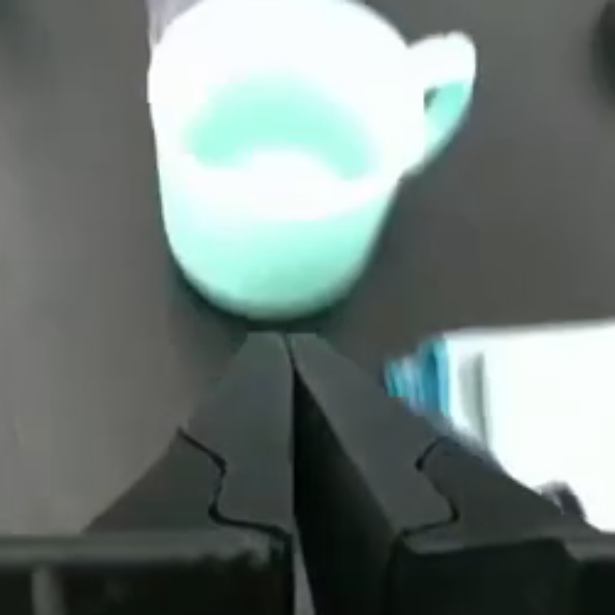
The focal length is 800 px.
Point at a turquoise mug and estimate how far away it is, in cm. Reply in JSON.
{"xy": [302, 106], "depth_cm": 25.7}
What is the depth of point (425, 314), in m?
0.318
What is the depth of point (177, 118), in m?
0.248
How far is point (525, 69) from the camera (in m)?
0.385
